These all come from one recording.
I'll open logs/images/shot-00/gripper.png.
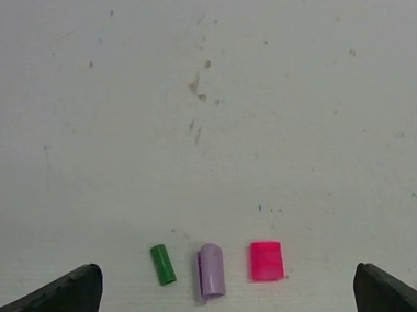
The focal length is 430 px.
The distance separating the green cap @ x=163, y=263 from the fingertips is 194 millimeters.
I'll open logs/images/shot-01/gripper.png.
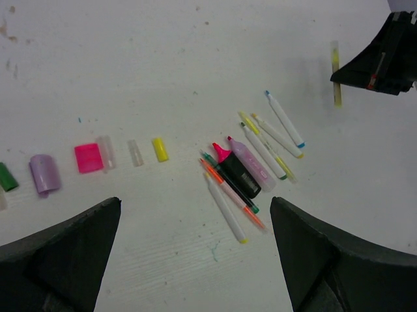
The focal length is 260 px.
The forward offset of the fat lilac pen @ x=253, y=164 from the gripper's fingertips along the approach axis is 159 millimeters.
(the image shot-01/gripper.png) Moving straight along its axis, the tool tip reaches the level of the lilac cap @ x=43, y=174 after 84 millimeters.
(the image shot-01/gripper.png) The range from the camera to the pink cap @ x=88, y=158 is 290 millimeters.
